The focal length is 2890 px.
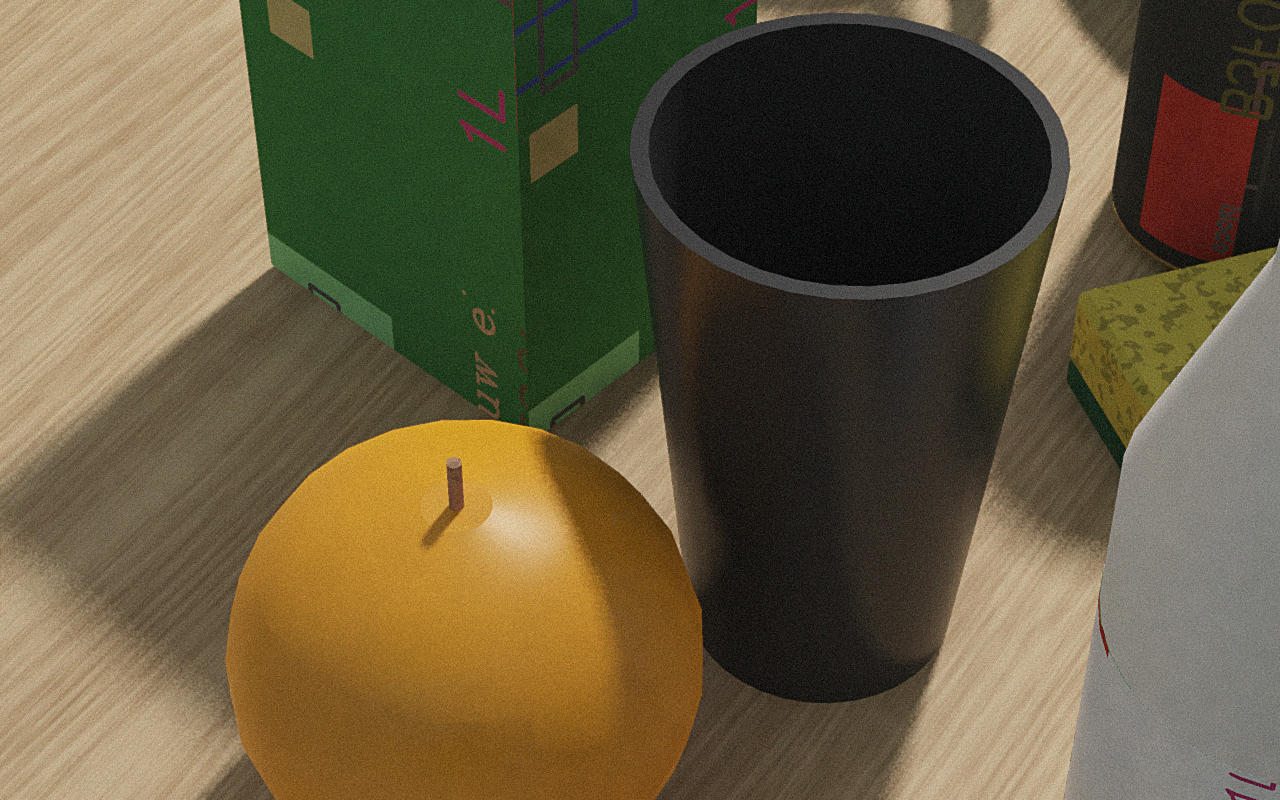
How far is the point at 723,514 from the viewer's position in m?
0.504

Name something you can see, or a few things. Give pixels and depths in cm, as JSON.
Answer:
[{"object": "cup", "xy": [837, 383], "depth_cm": 46.4}]

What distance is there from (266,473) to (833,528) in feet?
0.446

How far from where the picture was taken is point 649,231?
0.468 metres

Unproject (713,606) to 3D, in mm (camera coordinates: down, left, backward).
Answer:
(38, -13, -529)

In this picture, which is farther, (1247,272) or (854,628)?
(1247,272)

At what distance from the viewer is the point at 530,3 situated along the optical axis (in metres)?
0.507

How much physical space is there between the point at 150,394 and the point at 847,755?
16.6 centimetres

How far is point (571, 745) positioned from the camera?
0.462 meters

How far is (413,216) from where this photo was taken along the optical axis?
566 mm

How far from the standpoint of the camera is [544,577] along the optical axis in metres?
0.463

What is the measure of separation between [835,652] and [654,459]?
74 millimetres

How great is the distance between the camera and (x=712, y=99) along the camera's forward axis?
19.53 inches

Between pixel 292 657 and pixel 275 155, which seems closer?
pixel 292 657

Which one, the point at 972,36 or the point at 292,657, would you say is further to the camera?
the point at 972,36

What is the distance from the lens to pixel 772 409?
473 millimetres

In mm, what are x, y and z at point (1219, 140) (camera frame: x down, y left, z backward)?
(-52, -117, -585)

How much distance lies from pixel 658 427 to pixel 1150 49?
0.414 ft
